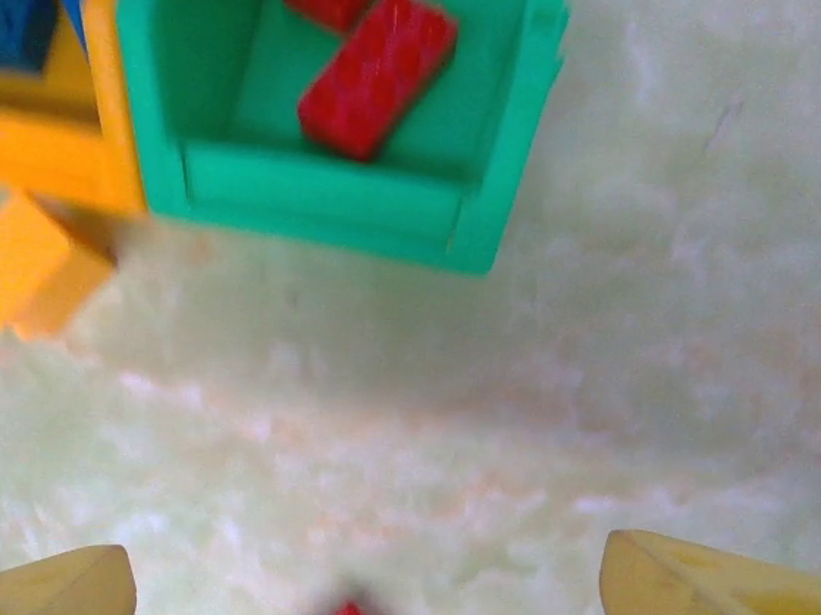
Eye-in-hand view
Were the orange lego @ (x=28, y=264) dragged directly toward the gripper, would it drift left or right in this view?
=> Right.
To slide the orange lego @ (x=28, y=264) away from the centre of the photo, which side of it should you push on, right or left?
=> Right.
